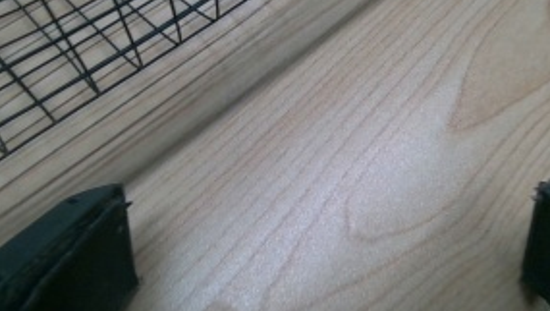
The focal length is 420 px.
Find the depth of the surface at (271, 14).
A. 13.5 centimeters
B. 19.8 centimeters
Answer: A.
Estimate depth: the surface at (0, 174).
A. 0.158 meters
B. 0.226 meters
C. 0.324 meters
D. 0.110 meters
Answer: D.
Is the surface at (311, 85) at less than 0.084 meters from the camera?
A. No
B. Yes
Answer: A.
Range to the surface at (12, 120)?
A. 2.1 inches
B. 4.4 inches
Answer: B.
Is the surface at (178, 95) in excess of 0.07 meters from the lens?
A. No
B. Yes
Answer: B.
